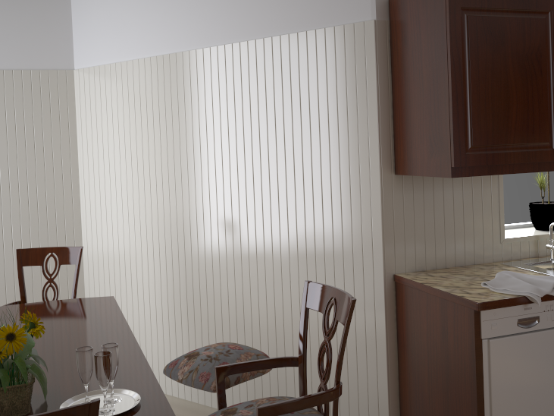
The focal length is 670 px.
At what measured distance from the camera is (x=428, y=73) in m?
2.65

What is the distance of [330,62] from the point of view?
3051mm

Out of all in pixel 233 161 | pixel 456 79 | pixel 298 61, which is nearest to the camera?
pixel 456 79

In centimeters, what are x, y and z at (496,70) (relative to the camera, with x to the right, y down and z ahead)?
(86, -54, 258)

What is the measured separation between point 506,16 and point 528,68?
0.23 m

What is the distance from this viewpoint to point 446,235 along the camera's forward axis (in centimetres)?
309

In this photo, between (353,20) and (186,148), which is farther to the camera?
(186,148)

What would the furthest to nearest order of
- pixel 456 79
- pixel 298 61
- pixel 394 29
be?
1. pixel 298 61
2. pixel 394 29
3. pixel 456 79

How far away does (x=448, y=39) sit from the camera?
2510mm

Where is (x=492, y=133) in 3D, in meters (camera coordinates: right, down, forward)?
(0.84, -0.29, 2.59)

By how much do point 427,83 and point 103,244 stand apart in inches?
94.7

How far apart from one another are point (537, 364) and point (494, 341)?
0.73ft

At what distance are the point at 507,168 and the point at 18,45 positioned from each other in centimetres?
306

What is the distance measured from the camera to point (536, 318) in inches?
101

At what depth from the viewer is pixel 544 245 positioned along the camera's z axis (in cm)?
328

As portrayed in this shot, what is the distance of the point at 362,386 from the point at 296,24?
5.62 feet

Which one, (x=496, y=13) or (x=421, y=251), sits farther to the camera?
(x=421, y=251)

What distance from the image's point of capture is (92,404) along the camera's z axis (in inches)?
51.3

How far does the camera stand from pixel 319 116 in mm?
3120

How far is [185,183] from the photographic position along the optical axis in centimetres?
372

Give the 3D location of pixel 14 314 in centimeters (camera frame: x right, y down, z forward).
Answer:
(-108, 44, 282)

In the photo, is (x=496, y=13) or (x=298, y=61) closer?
(x=496, y=13)

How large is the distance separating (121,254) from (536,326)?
2.49 metres
